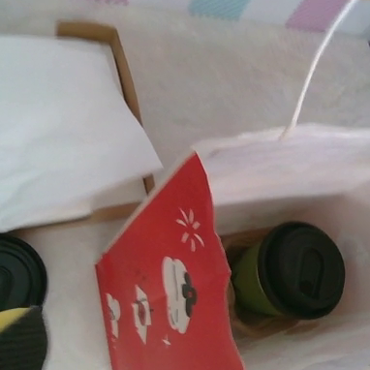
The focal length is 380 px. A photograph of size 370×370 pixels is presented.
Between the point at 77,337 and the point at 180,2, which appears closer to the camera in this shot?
the point at 77,337

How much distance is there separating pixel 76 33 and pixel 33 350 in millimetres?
404

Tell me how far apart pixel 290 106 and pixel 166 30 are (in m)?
0.210

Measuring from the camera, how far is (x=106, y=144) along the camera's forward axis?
0.365 metres

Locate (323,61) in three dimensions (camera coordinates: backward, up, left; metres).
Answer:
(-0.633, 0.211, -0.237)

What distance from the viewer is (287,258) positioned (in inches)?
12.77

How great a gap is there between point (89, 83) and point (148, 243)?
0.249 metres

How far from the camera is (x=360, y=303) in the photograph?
0.333 metres

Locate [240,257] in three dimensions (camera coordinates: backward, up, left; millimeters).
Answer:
(-372, -71, -55)

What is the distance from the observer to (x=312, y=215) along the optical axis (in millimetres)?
374

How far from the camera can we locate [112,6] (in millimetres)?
518

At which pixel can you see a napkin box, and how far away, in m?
[14, 137], 0.368 m

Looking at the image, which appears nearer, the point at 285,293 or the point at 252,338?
the point at 285,293

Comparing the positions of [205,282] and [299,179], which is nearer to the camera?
[205,282]

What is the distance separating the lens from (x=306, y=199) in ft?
1.135

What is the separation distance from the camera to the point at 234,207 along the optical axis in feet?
1.057

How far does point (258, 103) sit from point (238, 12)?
0.506 ft

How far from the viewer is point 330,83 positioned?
0.619m
